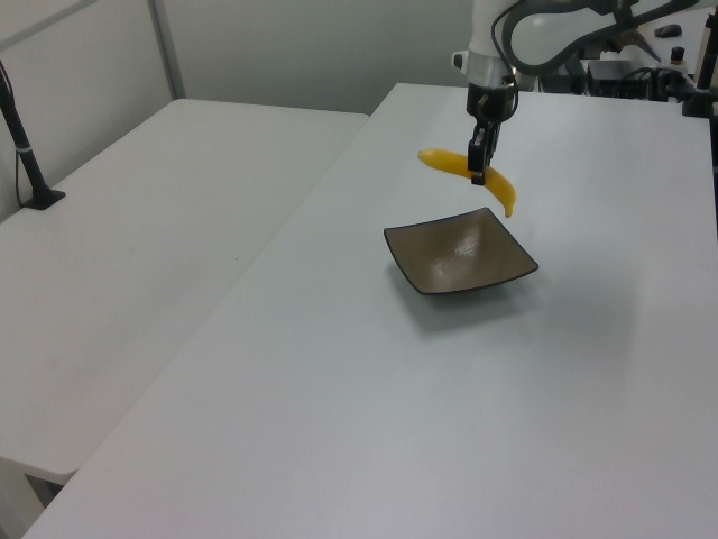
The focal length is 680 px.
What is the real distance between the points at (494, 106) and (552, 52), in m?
0.182
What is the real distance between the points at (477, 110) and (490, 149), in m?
0.075
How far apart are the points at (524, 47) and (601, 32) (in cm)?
10.0
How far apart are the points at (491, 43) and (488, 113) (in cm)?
11.3
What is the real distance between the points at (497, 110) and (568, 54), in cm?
18.9
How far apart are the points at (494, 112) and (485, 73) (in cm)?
6.8
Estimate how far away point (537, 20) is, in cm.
91.2
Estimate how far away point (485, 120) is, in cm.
111.1
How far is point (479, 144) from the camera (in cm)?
110.7
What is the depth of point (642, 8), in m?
0.864
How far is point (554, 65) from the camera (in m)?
0.940
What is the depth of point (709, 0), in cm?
85.8
